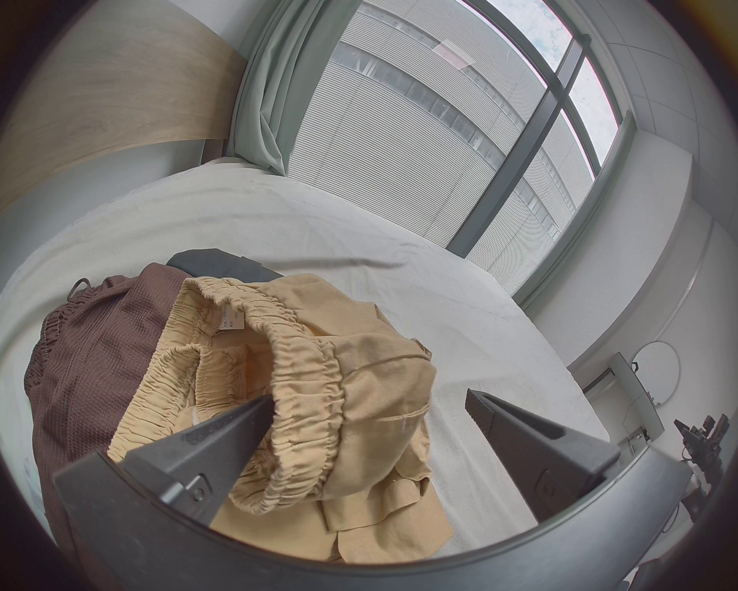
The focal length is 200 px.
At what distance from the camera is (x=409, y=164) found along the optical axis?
101.1 centimetres

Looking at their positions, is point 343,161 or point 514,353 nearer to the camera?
point 514,353

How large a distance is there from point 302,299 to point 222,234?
30.2cm

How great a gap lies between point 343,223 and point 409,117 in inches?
31.41

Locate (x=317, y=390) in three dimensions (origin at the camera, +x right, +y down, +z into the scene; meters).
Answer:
(-0.020, 0.037, 0.073)

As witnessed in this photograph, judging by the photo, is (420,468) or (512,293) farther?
(512,293)

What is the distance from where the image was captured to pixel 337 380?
8.0 centimetres

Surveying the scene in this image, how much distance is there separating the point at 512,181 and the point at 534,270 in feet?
3.206

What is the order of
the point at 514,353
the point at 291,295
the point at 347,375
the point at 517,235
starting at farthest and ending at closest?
the point at 517,235 → the point at 514,353 → the point at 291,295 → the point at 347,375

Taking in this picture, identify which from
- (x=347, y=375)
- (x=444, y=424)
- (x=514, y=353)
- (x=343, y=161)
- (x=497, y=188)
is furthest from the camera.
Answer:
(x=497, y=188)

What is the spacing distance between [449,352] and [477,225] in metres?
1.267

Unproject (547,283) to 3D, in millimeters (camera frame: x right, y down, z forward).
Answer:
(1762, -129, 1551)

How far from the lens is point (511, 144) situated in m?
0.999

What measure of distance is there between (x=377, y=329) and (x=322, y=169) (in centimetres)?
108.2

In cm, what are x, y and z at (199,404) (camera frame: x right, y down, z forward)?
(-10.5, 6.7, 9.1)

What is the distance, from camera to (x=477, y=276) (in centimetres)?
115.2

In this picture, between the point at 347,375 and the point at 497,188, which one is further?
the point at 497,188

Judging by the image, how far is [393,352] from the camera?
0.103 metres

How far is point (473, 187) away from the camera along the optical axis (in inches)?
46.48

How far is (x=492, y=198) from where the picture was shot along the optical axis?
1.179 metres

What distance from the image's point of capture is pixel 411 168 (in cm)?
103.0

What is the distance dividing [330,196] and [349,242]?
51.6 cm

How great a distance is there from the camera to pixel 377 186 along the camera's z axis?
3.475 feet
